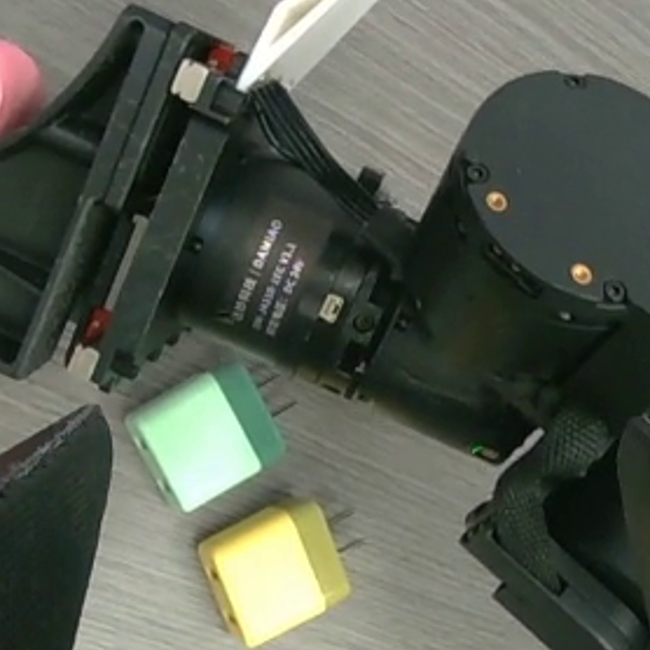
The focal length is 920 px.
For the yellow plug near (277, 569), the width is 0.05 meters.
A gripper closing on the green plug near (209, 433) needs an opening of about 0.05 meters.
